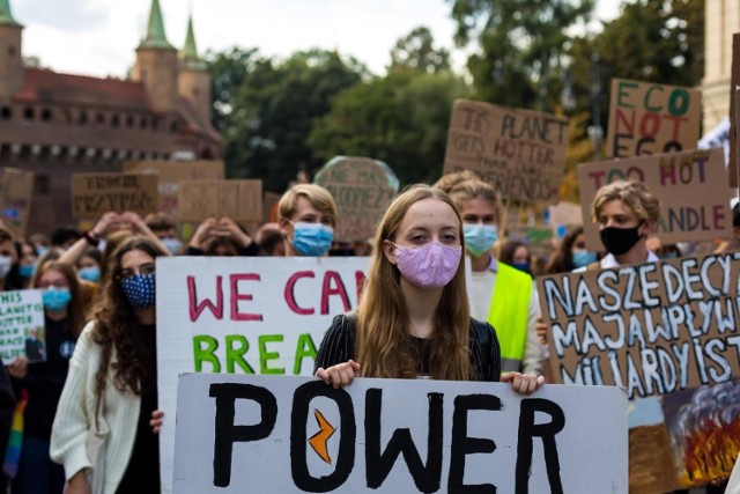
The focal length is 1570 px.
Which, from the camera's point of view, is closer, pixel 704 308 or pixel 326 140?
pixel 704 308

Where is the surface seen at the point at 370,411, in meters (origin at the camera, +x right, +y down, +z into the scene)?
(0.00, 0.42, 3.96)

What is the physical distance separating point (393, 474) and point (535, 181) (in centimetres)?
651

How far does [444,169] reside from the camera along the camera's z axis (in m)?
9.86

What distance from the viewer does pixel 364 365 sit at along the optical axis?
3.98 m

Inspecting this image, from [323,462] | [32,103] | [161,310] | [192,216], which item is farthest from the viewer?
[32,103]

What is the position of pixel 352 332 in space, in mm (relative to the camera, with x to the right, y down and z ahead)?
(-46, 219, 4016)

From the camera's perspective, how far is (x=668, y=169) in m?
8.38

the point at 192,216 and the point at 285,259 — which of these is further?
the point at 192,216

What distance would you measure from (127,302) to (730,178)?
11.3ft

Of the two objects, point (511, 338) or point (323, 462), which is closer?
point (323, 462)

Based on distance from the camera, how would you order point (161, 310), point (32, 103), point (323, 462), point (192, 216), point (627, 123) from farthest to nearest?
1. point (32, 103)
2. point (192, 216)
3. point (627, 123)
4. point (161, 310)
5. point (323, 462)

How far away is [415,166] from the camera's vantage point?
76812 millimetres

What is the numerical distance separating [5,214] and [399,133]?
61993 millimetres

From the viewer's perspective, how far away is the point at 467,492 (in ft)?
13.1

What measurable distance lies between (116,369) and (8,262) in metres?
3.44

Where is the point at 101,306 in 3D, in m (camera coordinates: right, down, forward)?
(-1.01, 0.22, 5.91)

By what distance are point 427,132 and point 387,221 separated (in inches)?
2862

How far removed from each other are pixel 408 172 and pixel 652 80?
29664mm

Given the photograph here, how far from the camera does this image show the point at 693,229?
8.20 metres

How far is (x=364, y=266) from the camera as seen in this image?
6.01 meters

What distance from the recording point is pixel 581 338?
621 centimetres

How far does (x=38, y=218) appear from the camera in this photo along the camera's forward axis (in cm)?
6956
